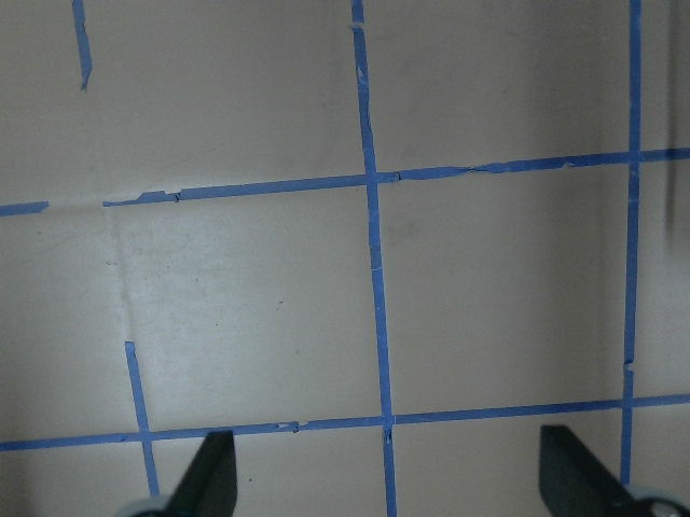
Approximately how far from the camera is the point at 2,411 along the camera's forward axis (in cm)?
50.8

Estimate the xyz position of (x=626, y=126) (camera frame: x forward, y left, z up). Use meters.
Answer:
(0.448, -0.251, 0.119)

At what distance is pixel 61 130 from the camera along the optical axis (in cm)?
45.6

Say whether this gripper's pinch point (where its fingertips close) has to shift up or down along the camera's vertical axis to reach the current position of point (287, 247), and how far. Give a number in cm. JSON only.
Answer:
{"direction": "up", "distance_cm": 6.8}

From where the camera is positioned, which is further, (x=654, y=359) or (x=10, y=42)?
(x=654, y=359)

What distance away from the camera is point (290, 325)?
487 millimetres

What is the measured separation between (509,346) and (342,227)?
7.85 inches

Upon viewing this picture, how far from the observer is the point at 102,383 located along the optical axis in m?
0.501

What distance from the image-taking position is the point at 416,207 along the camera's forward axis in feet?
1.523

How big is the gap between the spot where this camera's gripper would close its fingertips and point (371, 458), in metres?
0.381

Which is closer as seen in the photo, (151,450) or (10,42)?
(10,42)

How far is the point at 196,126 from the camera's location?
454mm

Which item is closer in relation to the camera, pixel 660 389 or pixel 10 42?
pixel 10 42

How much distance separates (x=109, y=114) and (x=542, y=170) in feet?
1.300

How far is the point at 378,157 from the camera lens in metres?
0.456

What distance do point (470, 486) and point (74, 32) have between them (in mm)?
574

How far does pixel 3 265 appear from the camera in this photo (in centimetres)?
48.0

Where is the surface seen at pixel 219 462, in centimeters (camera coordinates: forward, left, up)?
(12.9, 3.3, -5.3)

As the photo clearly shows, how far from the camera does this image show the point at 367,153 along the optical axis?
456 mm

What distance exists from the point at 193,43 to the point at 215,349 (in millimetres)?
284

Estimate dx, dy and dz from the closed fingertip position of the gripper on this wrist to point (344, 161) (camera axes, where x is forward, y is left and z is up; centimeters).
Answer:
(29.7, 1.4, 14.7)

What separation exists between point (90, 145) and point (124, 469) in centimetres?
32.7

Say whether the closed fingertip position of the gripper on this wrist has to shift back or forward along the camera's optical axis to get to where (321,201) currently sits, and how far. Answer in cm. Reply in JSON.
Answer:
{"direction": "forward", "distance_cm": 30.5}

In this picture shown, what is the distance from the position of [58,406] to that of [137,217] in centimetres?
21.5

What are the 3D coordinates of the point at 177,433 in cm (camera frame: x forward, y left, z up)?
(51.0, 17.3, -17.8)
